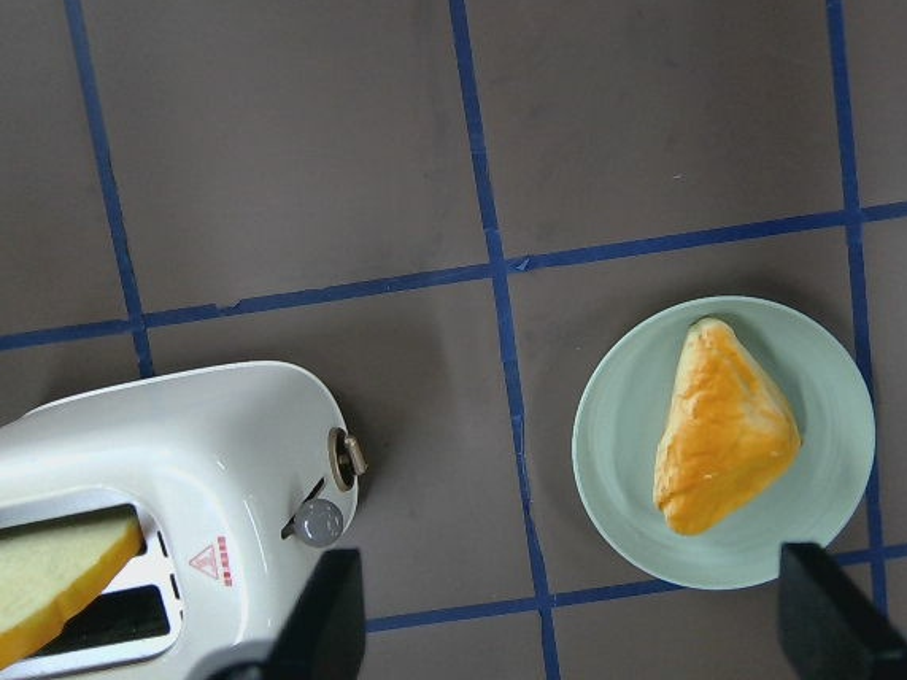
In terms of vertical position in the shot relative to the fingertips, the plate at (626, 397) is further up.
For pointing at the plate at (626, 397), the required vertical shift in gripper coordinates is down.
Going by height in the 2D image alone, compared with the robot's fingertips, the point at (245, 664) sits lower.
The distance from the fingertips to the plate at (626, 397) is 345 mm.
